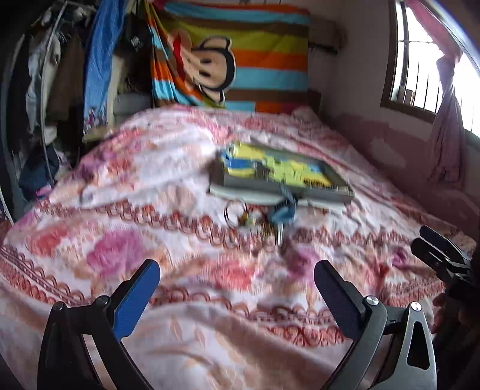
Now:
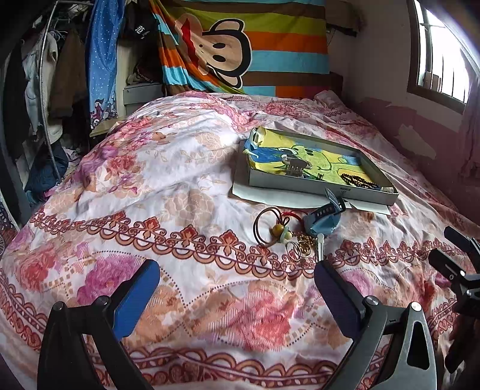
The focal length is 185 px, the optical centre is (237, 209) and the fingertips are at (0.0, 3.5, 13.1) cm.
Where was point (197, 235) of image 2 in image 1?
[182, 217]
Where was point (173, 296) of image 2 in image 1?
[164, 256]
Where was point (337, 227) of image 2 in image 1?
[295, 219]
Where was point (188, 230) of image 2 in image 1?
[176, 213]
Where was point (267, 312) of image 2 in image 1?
[233, 267]
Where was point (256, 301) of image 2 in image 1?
[225, 261]
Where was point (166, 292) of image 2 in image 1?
[159, 253]
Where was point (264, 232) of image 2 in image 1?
[233, 220]
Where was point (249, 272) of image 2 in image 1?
[220, 244]
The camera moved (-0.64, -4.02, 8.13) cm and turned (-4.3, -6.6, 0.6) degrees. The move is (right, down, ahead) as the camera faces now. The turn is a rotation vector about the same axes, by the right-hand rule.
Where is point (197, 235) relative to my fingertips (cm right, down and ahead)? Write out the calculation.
Match in image 1: (182, 217)
Lens distortion: small
With the camera's turn undone = (182, 217) rotated by (4.3, 6.6, -0.6) degrees = (205, 204)
Disparity in y = 204 - 235 = -31 px
Pixels from centre = 204 - 209 = -5 px
Depth = (focal length × move down - pixels from centre × move ahead) / disparity = (185 × (-4.02) - (-5) × 8.13) / (-31) = (-743.7 - (-40.65)) / (-31) = -703.05 / (-31) = 22.7 cm
Right of the camera = (x - centre x) × depth / focal length = (197 - 237) × 22.7 / 185 = -4.9 cm
Down from the camera = (y - centre y) × depth / focal length = (235 - 209) × 22.7 / 185 = 3.2 cm
From the fingertips = (right, down, depth) - fingertips = (-4.9, 3.2, 22.7) - (0.0, 3.5, 13.1) = (-4.9, -0.3, 9.6) cm
Is that point where the fingertips would close? no
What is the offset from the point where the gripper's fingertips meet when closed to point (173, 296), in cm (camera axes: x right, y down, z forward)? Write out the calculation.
Match in image 1: (164, 256)
Lens distortion: too large to triangulate
Depth by eye ≈ 16.3 cm
Right of the camera ≈ -6.4 cm
Down from the camera ≈ 8.8 cm
From the fingertips = (right, down, depth) - fingertips = (-6.4, 8.8, 16.3) - (0.0, 3.5, 13.1) = (-6.4, 5.3, 3.2) cm
Is that point where the fingertips would close? no
